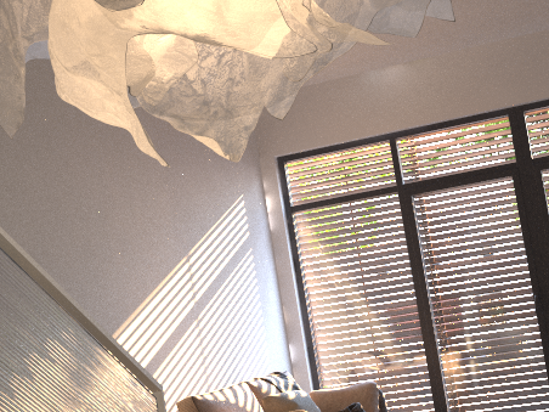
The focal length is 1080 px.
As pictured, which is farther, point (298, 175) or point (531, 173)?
point (298, 175)

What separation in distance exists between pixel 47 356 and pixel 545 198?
6.45m

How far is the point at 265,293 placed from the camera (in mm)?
9748

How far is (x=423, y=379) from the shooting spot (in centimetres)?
989

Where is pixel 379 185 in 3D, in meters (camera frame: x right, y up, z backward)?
(0.99, 0.19, -10.15)

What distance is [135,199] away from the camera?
24.4 feet

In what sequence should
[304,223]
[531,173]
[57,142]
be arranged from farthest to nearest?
1. [304,223]
2. [531,173]
3. [57,142]

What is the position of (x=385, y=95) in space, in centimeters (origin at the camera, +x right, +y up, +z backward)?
(103, 102, -1001)

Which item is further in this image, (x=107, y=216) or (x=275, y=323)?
(x=275, y=323)

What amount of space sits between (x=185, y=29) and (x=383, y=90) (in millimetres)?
8684

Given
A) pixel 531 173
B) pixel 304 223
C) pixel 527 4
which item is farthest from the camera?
pixel 304 223

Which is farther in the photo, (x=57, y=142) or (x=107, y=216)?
(x=107, y=216)

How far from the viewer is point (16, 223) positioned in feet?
19.3

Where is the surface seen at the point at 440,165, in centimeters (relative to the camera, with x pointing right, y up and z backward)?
(153, 37, -998)

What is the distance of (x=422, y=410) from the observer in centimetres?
987

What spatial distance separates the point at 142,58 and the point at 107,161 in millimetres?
5596

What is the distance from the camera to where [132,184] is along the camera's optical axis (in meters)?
7.45

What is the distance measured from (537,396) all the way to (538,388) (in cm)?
8

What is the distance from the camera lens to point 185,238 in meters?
8.16

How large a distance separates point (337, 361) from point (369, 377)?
1.14ft

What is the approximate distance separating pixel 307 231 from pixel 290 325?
92cm

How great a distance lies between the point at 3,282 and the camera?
3.88 metres

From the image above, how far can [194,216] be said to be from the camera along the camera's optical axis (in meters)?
8.45
